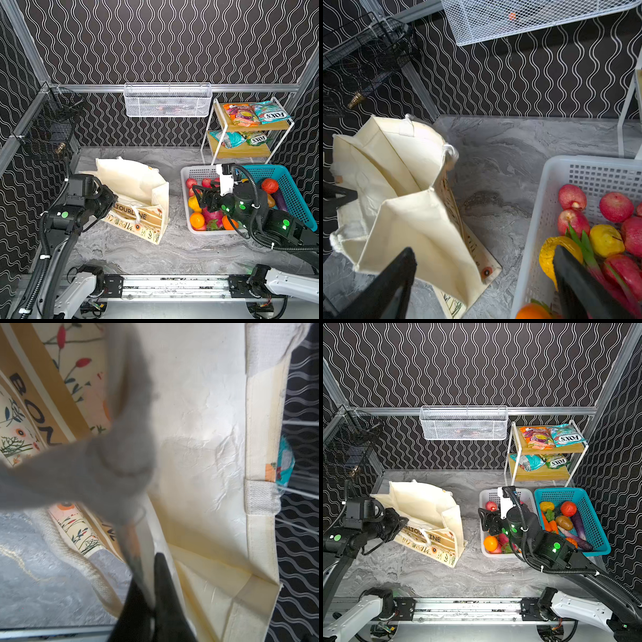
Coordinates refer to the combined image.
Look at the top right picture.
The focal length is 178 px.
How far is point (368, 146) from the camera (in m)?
0.38
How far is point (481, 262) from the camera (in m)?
0.41
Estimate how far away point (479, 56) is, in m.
0.64
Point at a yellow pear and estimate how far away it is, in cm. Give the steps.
Location: (604, 238)
Edge pixels: (592, 245), (620, 235)
Span in pixels = √((620 - 592)² + (245 - 235)²) = 30 px
Actual span ≈ 5.1 cm
Distance from the camera = focal length × actual span / span in pixels = 178 × 5.1 / 30 = 30.3 cm
